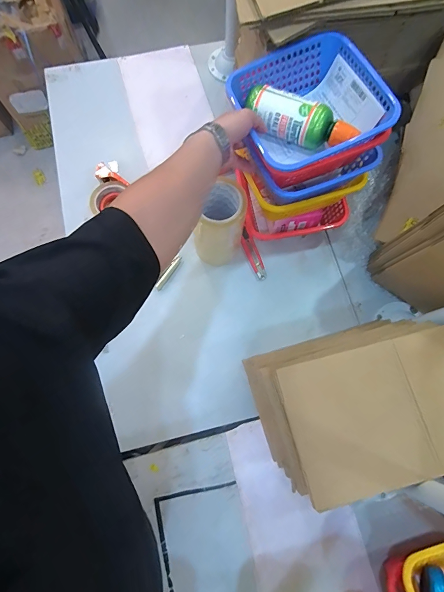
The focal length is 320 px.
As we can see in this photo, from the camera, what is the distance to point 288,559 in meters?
0.589

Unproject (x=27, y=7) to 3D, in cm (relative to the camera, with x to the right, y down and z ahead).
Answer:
(-81.0, -120.2, 133.9)

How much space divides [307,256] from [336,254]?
69 millimetres

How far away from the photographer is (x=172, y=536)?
598mm

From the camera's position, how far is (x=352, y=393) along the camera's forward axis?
0.498 meters

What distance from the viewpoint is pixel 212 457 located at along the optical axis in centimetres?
63.4

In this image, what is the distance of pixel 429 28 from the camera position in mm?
587

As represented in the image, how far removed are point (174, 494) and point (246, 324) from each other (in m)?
0.363

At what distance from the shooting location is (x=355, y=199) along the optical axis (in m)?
0.691

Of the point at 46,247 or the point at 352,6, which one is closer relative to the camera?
the point at 46,247

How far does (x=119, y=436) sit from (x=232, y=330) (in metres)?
0.310

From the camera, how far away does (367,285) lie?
0.739m

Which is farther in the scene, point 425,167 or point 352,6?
point 425,167

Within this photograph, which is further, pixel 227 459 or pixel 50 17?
pixel 50 17

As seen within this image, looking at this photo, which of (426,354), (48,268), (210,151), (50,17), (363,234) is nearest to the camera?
(48,268)

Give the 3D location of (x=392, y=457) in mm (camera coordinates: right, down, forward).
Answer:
(244, 231, 460)

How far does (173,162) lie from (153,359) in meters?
0.416

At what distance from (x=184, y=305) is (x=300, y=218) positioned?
0.313 m

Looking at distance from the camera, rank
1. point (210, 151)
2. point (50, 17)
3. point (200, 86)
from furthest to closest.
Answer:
point (50, 17) > point (200, 86) > point (210, 151)

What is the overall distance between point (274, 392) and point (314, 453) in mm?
103

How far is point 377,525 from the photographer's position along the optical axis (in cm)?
61.1

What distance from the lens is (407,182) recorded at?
0.640 m

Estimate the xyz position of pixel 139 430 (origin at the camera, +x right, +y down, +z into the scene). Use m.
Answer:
(-0.165, 0.268, 0.642)
